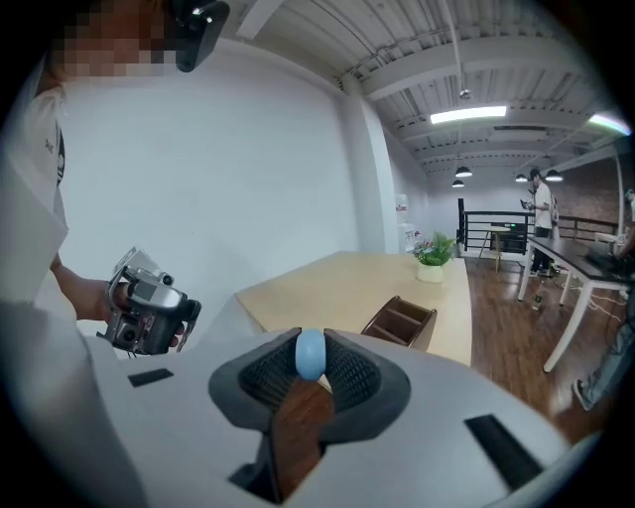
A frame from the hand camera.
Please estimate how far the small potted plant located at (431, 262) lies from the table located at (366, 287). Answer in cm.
About 28.7cm, straight-line.

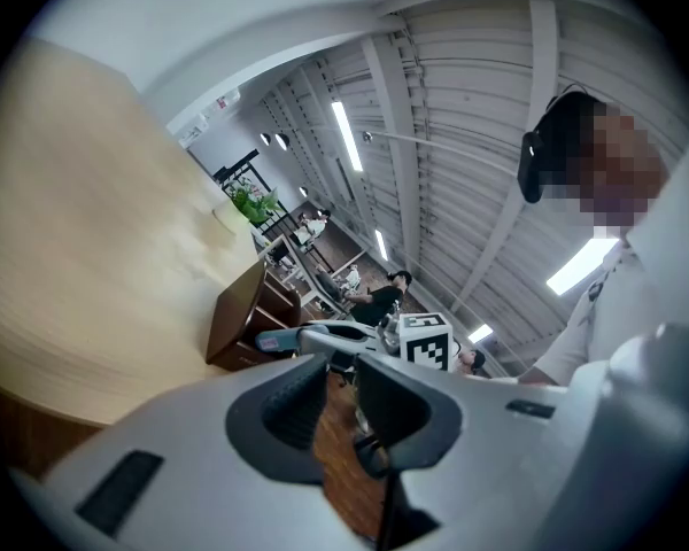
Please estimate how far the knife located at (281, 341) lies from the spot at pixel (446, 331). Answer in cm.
About 21.5cm, straight-line.

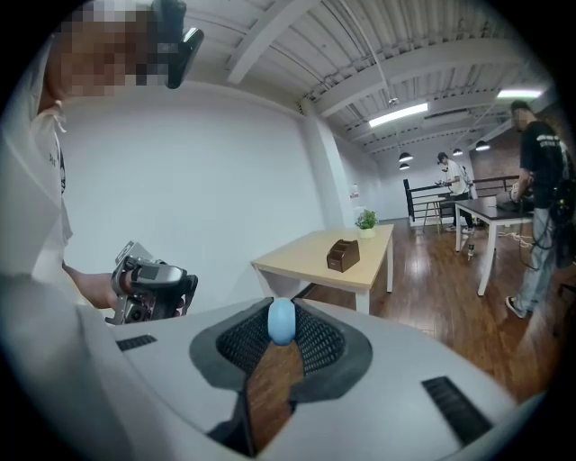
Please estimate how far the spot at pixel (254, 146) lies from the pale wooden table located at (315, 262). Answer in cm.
About 122.2cm, straight-line.

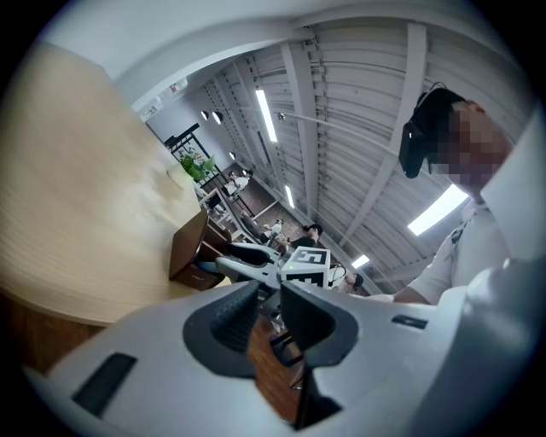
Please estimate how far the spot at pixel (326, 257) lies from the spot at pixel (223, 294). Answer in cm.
About 17.7cm, straight-line.

